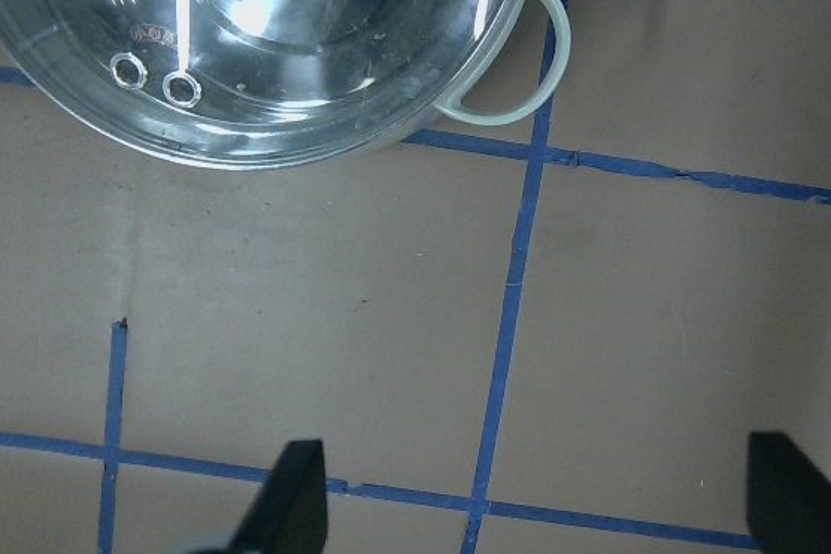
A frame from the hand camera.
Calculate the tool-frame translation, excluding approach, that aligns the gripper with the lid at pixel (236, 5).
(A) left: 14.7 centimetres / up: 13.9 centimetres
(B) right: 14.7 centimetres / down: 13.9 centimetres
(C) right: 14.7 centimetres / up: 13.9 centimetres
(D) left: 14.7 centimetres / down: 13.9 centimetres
A
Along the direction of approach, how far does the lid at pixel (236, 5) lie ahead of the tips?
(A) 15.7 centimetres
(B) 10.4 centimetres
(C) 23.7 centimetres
C
